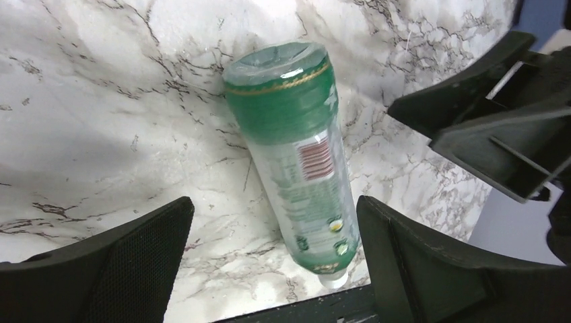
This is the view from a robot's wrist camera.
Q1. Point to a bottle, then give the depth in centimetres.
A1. <297, 149>, 16.4 cm

